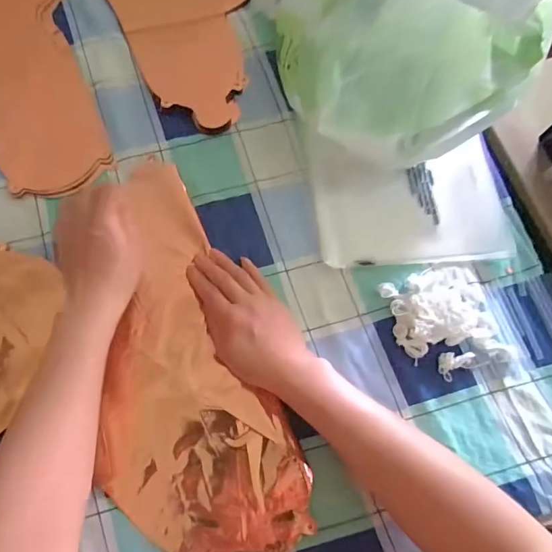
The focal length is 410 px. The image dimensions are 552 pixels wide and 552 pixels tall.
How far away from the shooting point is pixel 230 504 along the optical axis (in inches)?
13.77

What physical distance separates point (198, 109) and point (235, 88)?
0.173 feet

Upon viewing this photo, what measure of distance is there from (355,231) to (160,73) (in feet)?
0.982

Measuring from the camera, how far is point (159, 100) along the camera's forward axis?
1.602 ft

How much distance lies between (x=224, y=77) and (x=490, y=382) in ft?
1.466

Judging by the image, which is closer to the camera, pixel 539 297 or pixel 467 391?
pixel 467 391

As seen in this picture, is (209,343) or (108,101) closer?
(209,343)

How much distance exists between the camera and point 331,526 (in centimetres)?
35.8

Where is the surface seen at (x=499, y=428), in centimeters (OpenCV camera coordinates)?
(20.9, 15.0, 41.6)

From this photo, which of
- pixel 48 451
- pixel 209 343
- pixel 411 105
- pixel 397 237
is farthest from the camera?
pixel 411 105

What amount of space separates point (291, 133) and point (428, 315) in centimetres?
25.4

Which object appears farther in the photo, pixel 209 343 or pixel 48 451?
pixel 209 343

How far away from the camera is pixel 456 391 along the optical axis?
421mm

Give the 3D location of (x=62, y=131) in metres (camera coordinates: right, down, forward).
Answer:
(-0.250, -0.163, 0.460)

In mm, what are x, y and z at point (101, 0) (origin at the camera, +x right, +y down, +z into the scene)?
(-231, -351, 542)

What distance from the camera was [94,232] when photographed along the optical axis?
0.342 m

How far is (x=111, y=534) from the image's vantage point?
12.81 inches

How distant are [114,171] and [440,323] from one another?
37.8 centimetres

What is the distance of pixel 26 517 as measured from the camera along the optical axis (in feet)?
0.763

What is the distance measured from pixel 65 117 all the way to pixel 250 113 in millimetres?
215

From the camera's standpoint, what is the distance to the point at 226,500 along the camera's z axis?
351mm

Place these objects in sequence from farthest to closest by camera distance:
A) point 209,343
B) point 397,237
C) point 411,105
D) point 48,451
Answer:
point 411,105
point 397,237
point 209,343
point 48,451

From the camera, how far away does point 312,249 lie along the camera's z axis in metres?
0.454
